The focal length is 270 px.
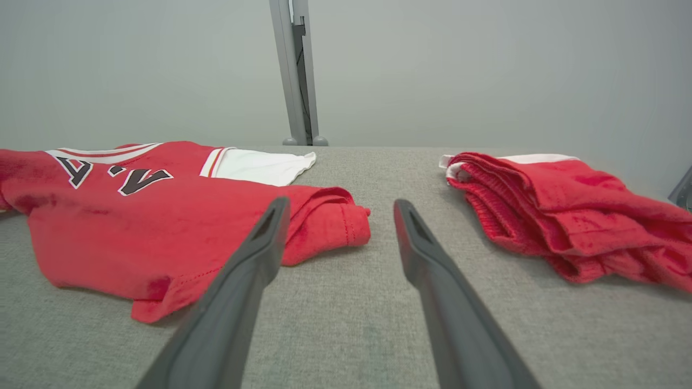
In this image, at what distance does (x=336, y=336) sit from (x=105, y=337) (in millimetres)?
137

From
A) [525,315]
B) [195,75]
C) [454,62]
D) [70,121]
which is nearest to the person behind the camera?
[525,315]

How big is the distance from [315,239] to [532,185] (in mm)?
145

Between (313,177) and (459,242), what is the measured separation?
15.9 cm

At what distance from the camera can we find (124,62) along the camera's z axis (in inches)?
23.13

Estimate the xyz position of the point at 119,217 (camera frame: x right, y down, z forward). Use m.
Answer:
(-0.167, 0.019, 0.192)

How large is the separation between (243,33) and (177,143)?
339 millimetres

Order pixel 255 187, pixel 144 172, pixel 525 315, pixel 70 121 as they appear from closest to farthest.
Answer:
1. pixel 525 315
2. pixel 255 187
3. pixel 144 172
4. pixel 70 121

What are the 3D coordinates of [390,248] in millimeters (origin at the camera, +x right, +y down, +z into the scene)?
(34, 43, 198)

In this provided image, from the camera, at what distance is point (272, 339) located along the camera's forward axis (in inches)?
5.84

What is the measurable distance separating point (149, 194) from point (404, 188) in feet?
0.724

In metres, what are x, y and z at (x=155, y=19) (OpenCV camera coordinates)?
(-0.393, -0.359, 0.534)

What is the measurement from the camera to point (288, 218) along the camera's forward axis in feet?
0.329

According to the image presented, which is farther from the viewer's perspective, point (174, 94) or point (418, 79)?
point (174, 94)

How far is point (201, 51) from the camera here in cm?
56.5

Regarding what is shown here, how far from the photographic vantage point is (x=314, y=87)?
0.601 meters

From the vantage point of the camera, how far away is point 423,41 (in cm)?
52.5

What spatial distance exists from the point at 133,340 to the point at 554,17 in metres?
0.736

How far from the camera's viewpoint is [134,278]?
6.03 inches

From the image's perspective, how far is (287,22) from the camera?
0.532 m

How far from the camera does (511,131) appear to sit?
0.607m

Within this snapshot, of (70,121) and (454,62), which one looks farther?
(70,121)
